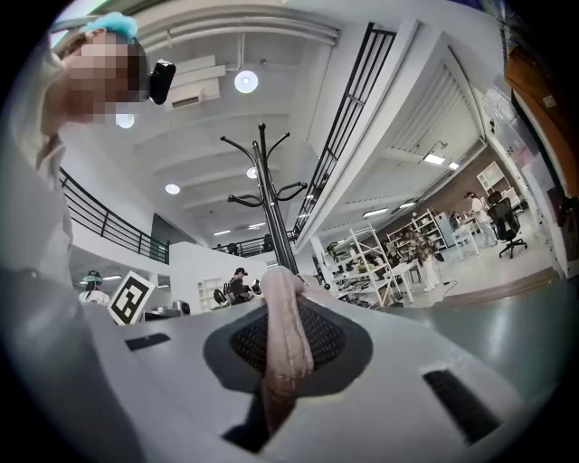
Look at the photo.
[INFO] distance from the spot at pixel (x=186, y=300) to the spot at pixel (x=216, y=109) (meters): 6.23
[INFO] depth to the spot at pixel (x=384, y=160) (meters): 2.39
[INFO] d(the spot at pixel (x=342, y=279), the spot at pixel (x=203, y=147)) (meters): 5.85
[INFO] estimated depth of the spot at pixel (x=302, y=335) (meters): 0.08
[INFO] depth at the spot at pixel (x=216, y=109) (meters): 2.80
